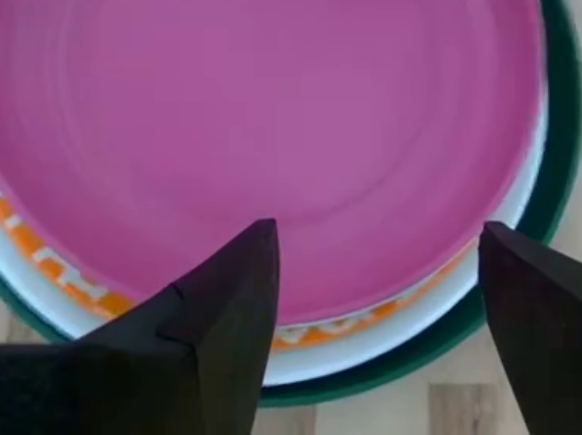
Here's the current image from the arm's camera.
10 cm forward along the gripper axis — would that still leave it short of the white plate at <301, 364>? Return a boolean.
False

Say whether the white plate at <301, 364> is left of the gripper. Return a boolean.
True

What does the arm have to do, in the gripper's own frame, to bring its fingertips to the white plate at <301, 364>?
Left: 2.2 cm, down: 7.1 cm, forward: 4.2 cm

